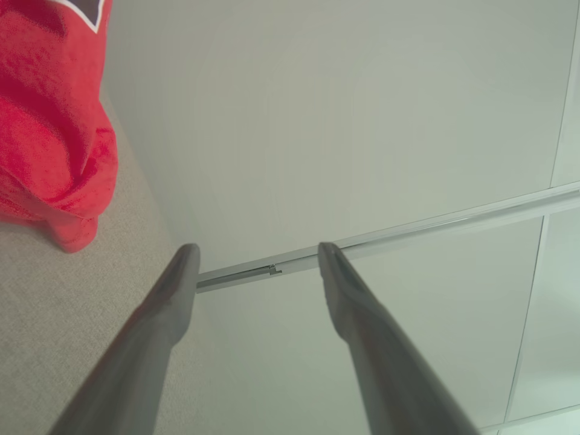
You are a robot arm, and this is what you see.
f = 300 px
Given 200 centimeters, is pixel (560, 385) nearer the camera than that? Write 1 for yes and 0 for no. 1
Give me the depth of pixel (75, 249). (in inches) 8.0
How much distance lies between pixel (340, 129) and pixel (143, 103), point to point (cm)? 42.4
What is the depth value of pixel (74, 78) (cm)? 14.2
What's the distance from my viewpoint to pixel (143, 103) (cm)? 59.8
